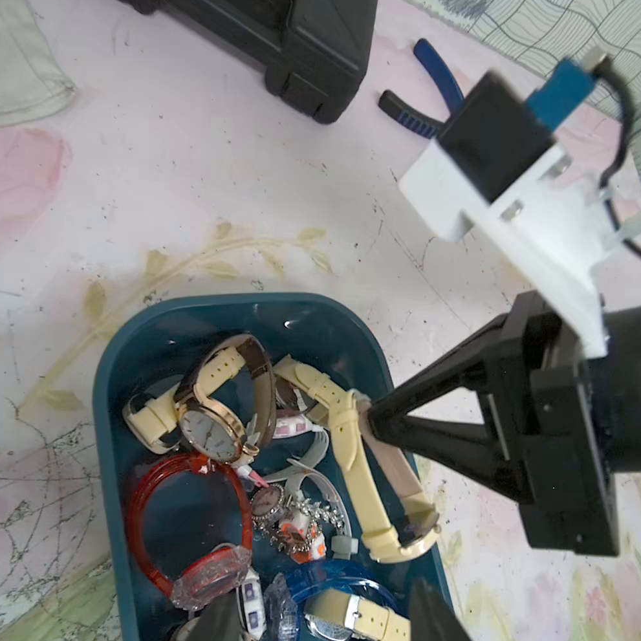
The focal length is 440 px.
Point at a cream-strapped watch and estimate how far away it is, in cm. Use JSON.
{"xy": [350, 436], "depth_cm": 21.2}
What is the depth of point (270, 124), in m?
0.368
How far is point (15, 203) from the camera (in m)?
0.257
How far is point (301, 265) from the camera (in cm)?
34.4
